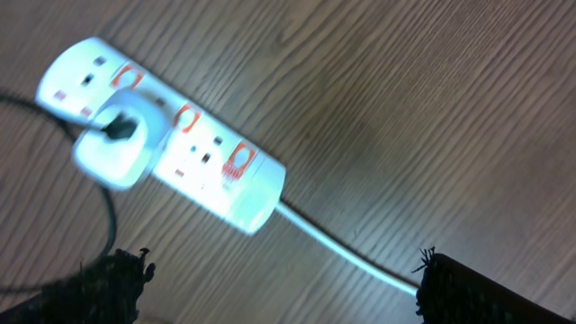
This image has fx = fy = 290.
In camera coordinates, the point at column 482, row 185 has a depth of 0.28 m.
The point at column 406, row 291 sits 0.29 m from the camera.
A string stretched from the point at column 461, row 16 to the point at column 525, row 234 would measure 0.22 m.
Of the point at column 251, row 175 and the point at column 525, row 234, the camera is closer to the point at column 251, row 175.
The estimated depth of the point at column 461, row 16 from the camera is 0.26 m.
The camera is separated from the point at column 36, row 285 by 0.27 m.
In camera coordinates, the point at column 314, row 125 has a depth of 0.26 m.
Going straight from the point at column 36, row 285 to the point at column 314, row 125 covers 0.30 m.
